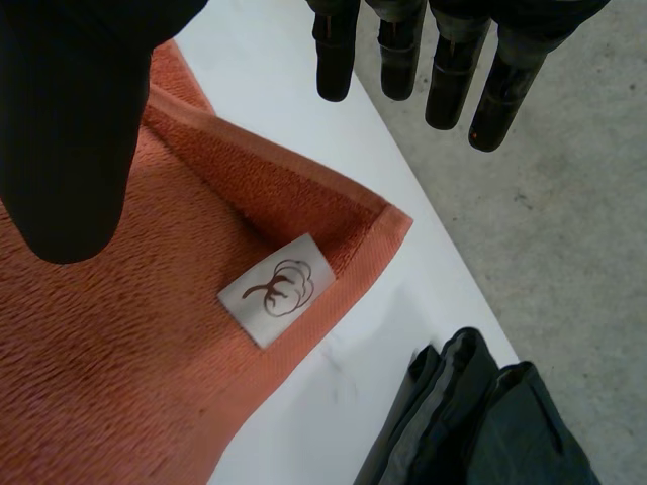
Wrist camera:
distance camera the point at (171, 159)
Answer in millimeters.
209
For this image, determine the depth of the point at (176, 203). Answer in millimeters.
197
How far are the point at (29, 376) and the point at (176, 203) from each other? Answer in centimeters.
9.8
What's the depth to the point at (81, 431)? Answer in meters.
0.123
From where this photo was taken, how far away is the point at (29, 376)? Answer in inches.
4.8
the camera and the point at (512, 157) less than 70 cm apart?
yes
